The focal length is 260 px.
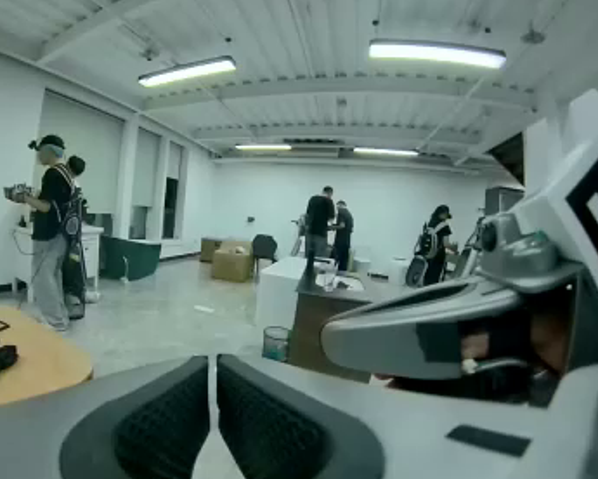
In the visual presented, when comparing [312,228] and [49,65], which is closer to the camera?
[49,65]

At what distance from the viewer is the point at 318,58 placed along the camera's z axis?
2.541 m

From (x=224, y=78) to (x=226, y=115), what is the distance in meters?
1.267

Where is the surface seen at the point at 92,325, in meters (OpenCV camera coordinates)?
(-1.684, 0.768, 1.675)

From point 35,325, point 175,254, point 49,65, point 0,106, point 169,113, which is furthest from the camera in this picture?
point 175,254

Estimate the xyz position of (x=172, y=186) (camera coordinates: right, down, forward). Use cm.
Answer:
(-244.3, -107.0, 464.2)

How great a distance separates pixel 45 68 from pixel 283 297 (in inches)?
139.75

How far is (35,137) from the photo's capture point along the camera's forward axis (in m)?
1.768

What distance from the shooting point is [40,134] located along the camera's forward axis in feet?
6.252

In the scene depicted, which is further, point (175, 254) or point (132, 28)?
point (175, 254)

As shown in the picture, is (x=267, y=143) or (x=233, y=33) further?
(x=267, y=143)

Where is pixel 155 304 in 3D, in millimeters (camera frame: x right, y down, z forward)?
(-1513, 731, 2468)

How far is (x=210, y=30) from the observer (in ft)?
6.386

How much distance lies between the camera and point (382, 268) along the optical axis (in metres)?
5.566

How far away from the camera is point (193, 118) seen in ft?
13.884

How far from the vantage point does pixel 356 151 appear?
5297 millimetres

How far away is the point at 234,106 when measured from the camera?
12.603 ft

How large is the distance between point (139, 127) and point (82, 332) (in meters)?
3.611

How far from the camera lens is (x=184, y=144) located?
462.8 centimetres

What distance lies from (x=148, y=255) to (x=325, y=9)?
355.8 cm

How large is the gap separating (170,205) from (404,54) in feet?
14.664

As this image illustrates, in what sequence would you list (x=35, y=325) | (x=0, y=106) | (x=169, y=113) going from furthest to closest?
(x=169, y=113)
(x=0, y=106)
(x=35, y=325)

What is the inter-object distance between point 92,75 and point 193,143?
8.545 ft
